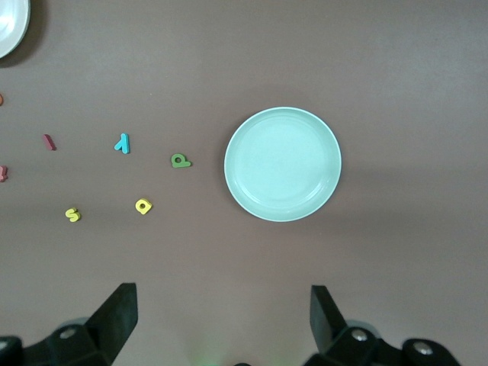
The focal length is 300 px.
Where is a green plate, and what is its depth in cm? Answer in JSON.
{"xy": [283, 164], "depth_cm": 52.1}
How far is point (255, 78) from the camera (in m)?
0.487
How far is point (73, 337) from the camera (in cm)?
10.4
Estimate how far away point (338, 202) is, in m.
0.542
